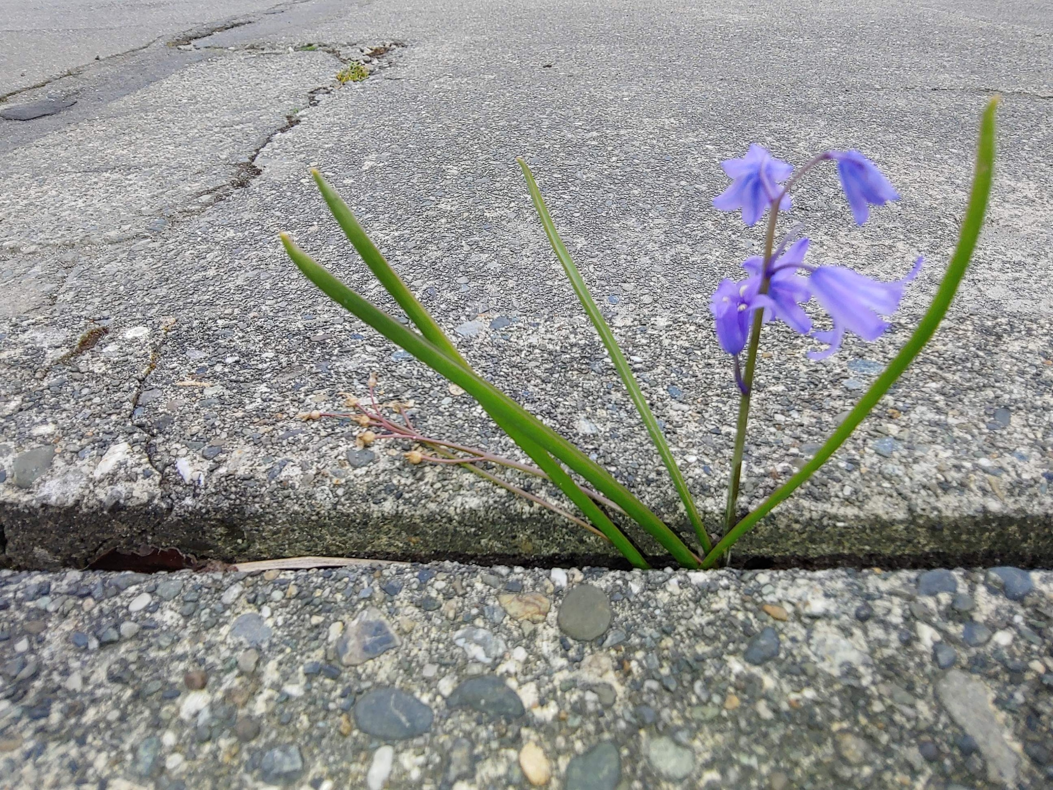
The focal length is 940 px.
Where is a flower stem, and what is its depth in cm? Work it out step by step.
Location: (750, 375)
Endpoints: (728, 530), (781, 195)
Size in pixels = √((781 − 728)² + (530 − 195)²) = 339 px
Actual size ≈ 9.7 cm
Distance from the camera = focal length × actual size / size in pixels = 940 × 9.7 / 339 = 26.9 cm
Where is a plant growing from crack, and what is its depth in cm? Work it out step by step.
Location: (729, 324)
Endpoints: (313, 413), (966, 266)
Size in pixels = √((966 − 313)² + (413 − 266)²) = 669 px
Actual size ≈ 17.4 cm
Distance from the camera = focal length × actual size / size in pixels = 940 × 17.4 / 669 = 24.4 cm
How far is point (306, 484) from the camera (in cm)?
32.3
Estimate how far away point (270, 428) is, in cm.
34.9
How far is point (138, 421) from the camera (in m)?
0.354
